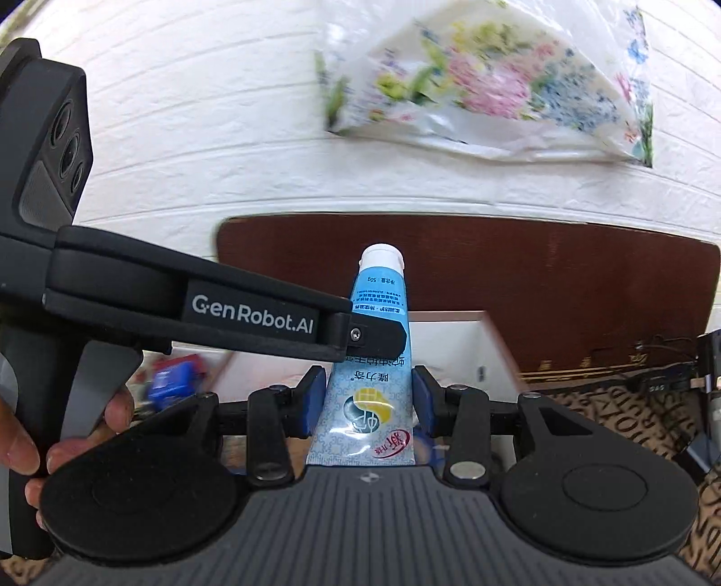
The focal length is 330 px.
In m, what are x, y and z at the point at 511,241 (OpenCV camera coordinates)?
(0.177, -0.065, 0.395)

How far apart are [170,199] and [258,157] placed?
154mm

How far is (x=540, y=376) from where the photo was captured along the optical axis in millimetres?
455

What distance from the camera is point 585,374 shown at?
446 millimetres

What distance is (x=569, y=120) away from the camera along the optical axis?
0.33 m

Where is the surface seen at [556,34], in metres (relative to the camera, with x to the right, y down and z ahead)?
(0.204, -0.284, 0.244)

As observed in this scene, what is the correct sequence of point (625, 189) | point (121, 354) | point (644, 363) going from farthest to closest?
point (644, 363) → point (625, 189) → point (121, 354)

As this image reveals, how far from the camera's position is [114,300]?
0.06 meters

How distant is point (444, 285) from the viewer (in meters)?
0.42

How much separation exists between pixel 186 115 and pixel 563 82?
491 millimetres

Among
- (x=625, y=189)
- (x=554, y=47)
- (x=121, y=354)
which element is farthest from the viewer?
(x=625, y=189)

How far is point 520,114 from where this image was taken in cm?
32.5

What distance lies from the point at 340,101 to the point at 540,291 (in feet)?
1.13

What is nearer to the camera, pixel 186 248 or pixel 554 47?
pixel 554 47

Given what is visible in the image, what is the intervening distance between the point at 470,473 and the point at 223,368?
328 mm

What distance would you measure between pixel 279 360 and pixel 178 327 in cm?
40.3

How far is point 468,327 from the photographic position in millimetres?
424

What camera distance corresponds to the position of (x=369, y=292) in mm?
165

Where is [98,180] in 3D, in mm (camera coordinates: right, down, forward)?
(-455, -188, 407)

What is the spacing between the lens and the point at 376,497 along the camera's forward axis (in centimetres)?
5.1

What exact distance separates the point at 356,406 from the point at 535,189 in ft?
1.30

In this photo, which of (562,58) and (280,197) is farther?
(280,197)

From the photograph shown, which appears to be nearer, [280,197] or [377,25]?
[377,25]
